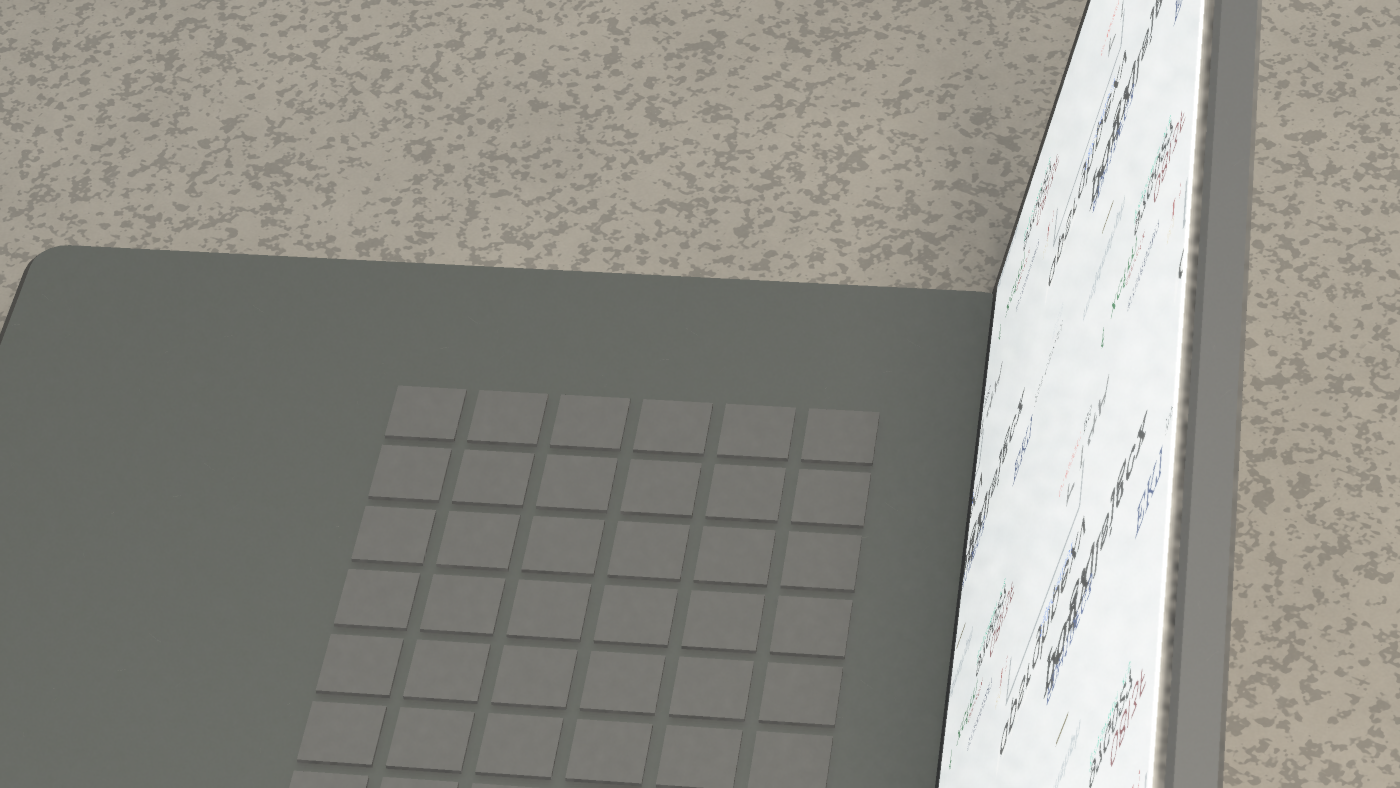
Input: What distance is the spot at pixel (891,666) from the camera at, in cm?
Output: 79.8 cm
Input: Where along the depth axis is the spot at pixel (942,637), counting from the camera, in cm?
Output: 80.3 cm
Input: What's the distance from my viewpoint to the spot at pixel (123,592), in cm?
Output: 82.6 cm
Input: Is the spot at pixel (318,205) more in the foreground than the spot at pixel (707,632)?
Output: no
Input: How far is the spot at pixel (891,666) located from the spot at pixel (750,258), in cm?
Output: 14.5 cm
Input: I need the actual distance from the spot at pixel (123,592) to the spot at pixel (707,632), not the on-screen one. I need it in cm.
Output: 13.0 cm
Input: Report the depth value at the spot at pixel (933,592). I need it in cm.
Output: 81.2 cm
